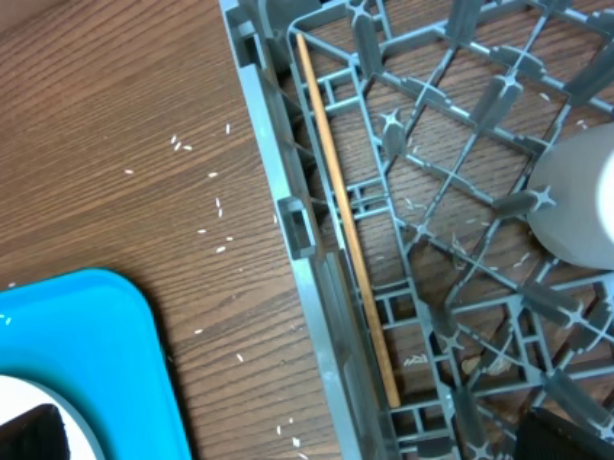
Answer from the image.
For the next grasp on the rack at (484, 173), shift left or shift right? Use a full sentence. To line up with the rack at (484, 173), the gripper must shift right.
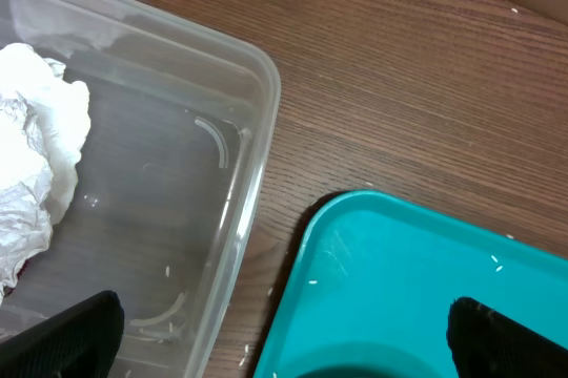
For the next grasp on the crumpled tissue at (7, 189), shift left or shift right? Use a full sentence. To line up with the crumpled tissue at (7, 189), the gripper must shift left.
